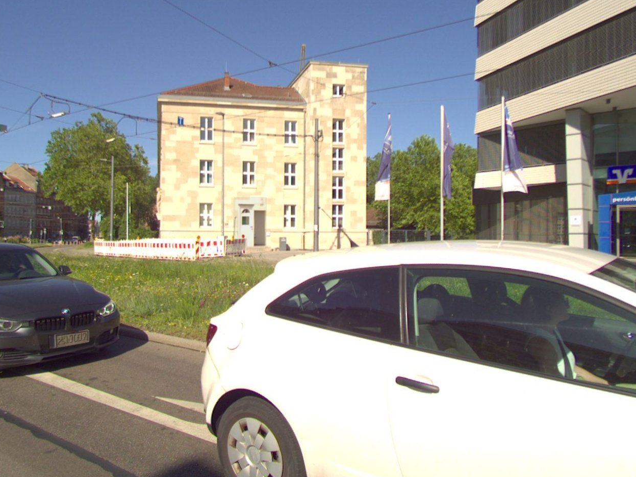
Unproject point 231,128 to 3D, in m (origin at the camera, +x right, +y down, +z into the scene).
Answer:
(-7.25, -8.94, 41.86)

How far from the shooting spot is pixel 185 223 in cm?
4061

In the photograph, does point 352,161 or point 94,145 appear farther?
point 94,145

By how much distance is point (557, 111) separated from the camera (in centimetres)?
3107

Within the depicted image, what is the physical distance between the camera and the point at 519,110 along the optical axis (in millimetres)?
33018

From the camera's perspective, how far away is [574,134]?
3048 cm

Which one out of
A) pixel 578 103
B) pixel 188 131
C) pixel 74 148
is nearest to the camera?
pixel 578 103

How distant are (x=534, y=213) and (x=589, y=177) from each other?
4.85 metres

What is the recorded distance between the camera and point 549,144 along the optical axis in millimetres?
33610

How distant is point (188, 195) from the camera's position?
40.7 metres

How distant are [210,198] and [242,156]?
14.1 ft

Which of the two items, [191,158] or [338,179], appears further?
[338,179]

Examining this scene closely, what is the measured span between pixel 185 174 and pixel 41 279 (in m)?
35.8

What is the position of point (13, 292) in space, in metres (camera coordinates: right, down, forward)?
(-3.45, 0.59, 5.36)

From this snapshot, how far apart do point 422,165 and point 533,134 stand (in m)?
37.3

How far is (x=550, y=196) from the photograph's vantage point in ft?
113

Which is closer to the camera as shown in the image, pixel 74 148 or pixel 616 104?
pixel 616 104

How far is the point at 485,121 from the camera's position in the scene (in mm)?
35939

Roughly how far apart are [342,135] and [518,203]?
14.5 metres

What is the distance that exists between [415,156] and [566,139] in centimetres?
3967

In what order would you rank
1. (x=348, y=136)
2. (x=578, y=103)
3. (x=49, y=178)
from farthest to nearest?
(x=49, y=178) > (x=348, y=136) > (x=578, y=103)

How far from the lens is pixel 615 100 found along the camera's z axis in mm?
29111

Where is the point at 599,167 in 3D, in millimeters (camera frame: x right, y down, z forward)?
(15841, -3985, 31645)
